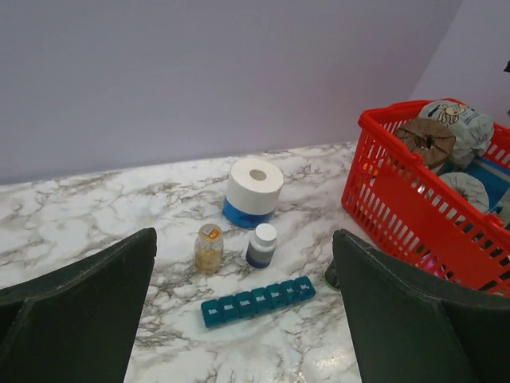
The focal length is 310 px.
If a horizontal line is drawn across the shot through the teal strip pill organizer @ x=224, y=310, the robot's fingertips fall above it.
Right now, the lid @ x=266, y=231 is 40.6 cm from the gripper tips.
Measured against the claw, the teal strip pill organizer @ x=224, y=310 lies left.
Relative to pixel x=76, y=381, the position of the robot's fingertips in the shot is higher.
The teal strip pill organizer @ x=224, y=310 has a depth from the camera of 50.5 cm.
